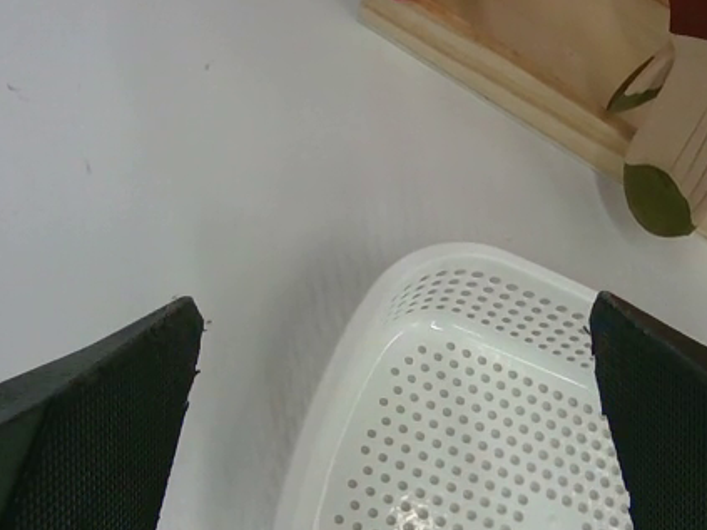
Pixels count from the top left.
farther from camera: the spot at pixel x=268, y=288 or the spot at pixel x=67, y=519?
spot at pixel x=268, y=288
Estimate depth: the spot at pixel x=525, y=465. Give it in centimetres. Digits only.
43.2
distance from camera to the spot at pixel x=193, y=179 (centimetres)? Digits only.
45.4
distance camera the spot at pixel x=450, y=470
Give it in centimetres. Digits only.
42.1
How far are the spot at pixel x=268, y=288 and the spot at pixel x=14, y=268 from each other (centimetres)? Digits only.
15.3
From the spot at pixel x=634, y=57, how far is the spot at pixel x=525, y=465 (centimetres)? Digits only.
38.3
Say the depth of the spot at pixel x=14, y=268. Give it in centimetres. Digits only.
41.1
